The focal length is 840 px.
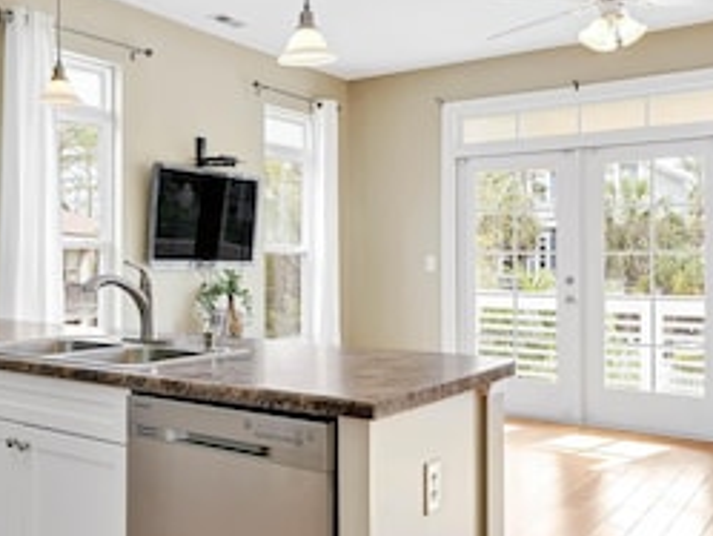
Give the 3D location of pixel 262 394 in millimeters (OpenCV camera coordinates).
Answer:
(-219, 279, 1857)

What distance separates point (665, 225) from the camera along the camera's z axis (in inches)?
233

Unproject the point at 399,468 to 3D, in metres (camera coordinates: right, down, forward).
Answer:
(0.08, 0.44, 1.87)

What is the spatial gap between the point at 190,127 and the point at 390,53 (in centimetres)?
173

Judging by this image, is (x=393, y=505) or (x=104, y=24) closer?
(x=393, y=505)

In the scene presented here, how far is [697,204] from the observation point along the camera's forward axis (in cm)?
585

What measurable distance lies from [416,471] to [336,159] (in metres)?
4.94

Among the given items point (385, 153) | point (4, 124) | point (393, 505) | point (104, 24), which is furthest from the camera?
point (385, 153)

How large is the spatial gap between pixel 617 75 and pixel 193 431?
193 inches

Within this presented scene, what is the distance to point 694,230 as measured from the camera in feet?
19.2

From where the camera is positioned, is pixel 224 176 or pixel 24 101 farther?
pixel 224 176

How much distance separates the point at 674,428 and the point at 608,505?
187 cm

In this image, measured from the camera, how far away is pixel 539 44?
6.17 meters

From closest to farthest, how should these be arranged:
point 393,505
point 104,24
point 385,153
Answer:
point 393,505, point 104,24, point 385,153

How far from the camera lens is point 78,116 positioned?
4531mm

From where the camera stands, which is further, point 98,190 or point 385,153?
point 385,153

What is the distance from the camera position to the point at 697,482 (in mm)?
4748

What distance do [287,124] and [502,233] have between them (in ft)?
5.95

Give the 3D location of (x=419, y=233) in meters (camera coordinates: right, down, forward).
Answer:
(0.46, -0.28, 6.80)

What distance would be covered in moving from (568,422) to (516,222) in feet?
4.87

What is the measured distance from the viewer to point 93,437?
7.17 ft

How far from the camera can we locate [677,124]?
19.3 ft

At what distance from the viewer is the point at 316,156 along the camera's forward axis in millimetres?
6498
